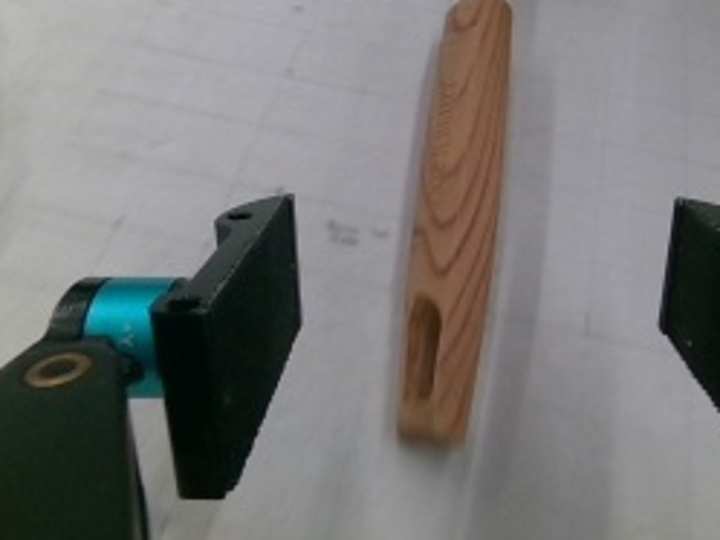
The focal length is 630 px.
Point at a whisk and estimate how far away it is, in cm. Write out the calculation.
Location: (466, 119)
Edges: (425, 143), (502, 155)
Size in the image = √((502 - 425)² + (155 - 143)²) = 78 px
Real size ≈ 1.9 cm
Distance = focal length × real size / size in the image = 630 × 1.9 / 78 = 15.3 cm
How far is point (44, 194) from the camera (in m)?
0.162
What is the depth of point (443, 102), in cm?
16.1
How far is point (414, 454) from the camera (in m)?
0.135
